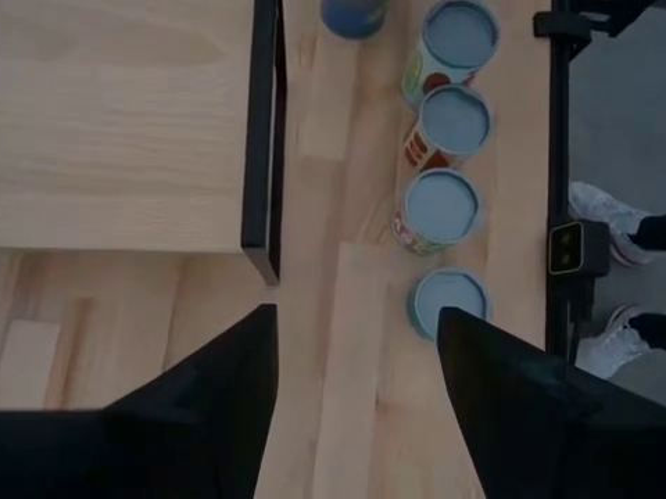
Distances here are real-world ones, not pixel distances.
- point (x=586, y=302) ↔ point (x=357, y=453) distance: 24 centimeters
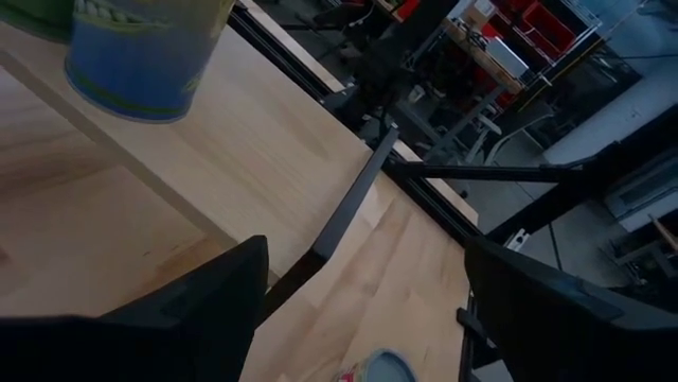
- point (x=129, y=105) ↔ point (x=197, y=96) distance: 6 centimeters
